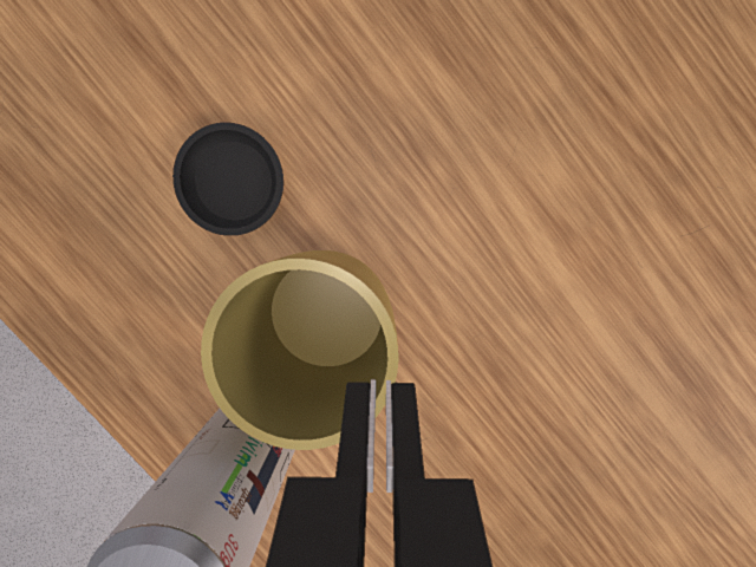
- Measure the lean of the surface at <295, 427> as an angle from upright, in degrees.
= 0
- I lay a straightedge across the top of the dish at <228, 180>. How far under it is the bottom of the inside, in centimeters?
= 1
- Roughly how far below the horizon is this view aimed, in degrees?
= 82
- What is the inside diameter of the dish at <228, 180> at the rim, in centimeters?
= 5
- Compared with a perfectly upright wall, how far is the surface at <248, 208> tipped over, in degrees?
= 89
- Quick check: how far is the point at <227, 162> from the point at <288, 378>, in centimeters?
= 13
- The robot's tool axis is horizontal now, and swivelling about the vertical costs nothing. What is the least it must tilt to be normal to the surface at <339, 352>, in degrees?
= 90
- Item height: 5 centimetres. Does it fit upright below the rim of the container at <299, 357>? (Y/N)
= Y
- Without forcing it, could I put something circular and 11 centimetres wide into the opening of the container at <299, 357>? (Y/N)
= N
